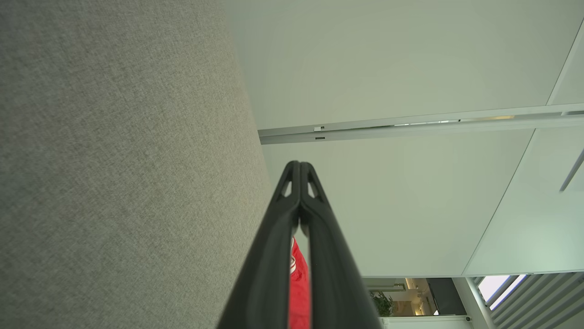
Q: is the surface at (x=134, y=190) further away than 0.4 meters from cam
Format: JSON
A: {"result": false}
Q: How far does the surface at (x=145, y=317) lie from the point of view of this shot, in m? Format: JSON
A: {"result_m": 0.156}
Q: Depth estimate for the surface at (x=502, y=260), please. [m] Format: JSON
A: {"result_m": 1.015}
